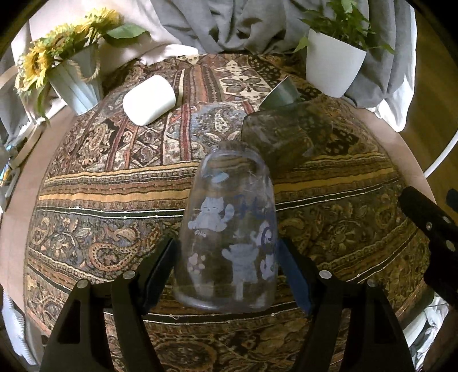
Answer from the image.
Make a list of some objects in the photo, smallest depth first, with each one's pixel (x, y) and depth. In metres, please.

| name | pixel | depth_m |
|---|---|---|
| patterned tablecloth | [112, 188] | 0.186 |
| dark green cup | [285, 93] | 0.212 |
| white cup | [153, 97] | 0.213 |

